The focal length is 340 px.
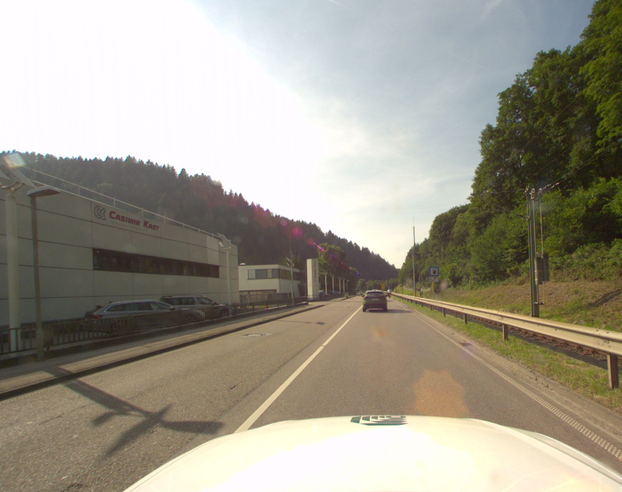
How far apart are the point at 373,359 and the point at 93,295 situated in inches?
762

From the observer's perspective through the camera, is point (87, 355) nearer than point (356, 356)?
No

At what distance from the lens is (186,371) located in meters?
6.75

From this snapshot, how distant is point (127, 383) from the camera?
243 inches

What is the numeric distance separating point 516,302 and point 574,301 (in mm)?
7516

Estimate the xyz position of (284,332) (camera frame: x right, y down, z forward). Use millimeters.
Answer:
(-915, 3197, 12752)

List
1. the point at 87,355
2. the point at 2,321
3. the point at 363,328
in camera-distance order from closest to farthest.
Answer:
the point at 87,355
the point at 363,328
the point at 2,321

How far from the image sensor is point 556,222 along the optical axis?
23789 mm

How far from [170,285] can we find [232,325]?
575 inches

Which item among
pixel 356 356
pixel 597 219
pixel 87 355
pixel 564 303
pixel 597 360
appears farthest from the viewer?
pixel 597 219

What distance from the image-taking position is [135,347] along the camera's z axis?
986 centimetres

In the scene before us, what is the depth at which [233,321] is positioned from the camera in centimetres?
1776

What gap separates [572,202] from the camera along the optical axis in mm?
23296

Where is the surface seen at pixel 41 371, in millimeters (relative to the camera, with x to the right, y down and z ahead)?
(-5081, 2440, 7382)

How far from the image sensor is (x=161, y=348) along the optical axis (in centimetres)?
935

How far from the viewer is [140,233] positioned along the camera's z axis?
25627mm

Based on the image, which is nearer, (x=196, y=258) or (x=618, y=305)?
(x=618, y=305)

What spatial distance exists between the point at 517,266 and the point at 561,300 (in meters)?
12.4

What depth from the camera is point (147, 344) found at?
10.5 metres

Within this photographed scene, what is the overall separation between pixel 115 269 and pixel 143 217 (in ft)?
14.4

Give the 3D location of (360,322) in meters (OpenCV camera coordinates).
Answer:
(2.40, 3.54, 15.48)

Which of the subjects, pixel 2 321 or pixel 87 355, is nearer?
pixel 87 355

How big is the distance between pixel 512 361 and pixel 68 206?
872 inches
